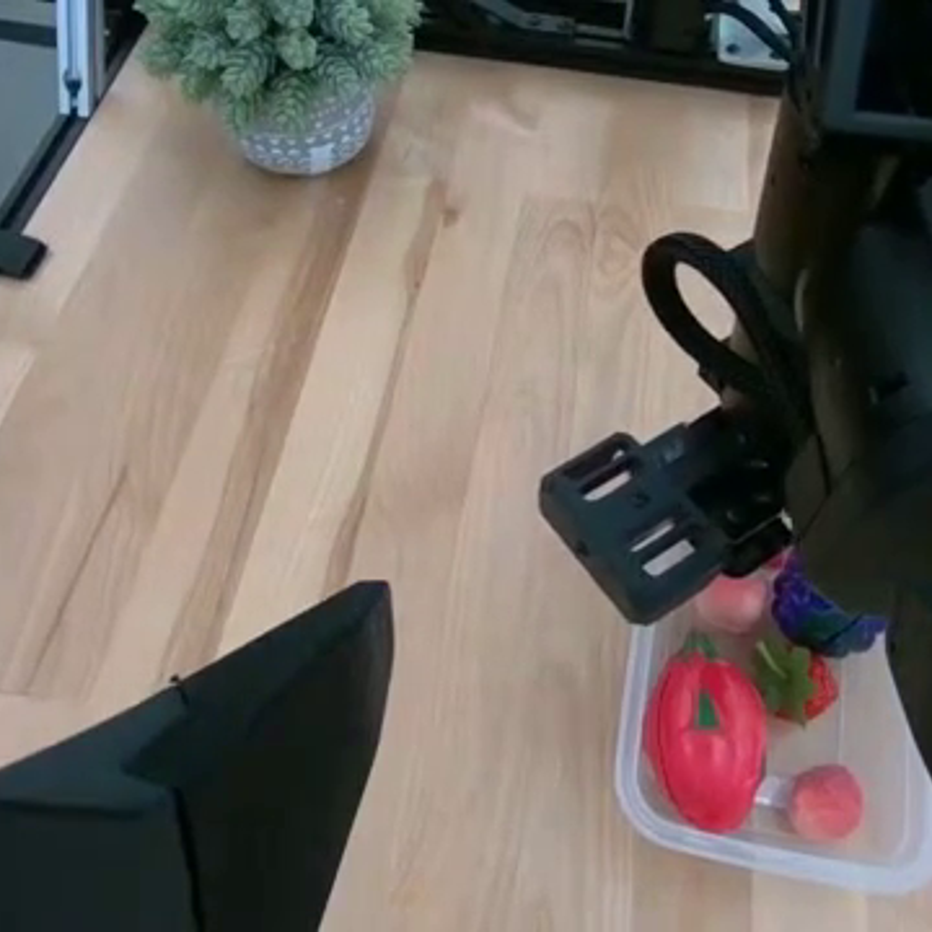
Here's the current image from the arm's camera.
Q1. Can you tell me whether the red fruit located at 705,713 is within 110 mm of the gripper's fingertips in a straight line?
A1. No.

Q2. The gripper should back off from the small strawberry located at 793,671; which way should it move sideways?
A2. Left.

